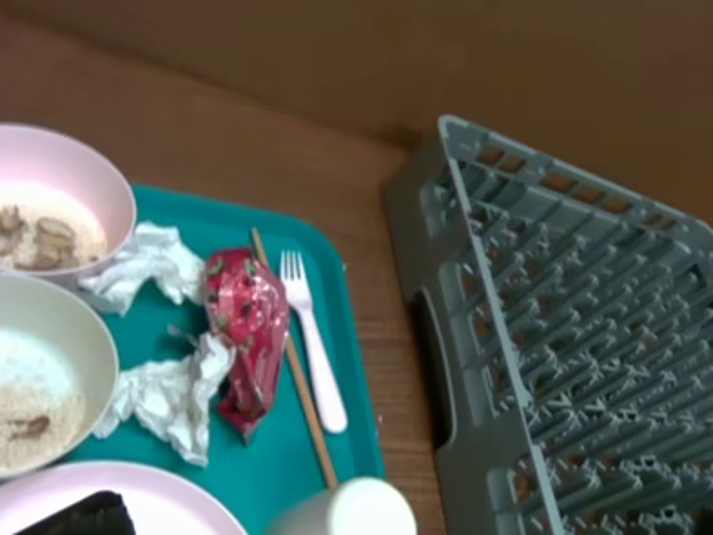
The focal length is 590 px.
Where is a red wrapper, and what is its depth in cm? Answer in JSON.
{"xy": [249, 311], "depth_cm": 39.6}
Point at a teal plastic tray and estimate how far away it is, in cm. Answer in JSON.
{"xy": [260, 477], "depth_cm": 39.0}
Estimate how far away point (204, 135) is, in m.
0.536
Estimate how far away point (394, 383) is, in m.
0.500
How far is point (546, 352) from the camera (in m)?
0.607
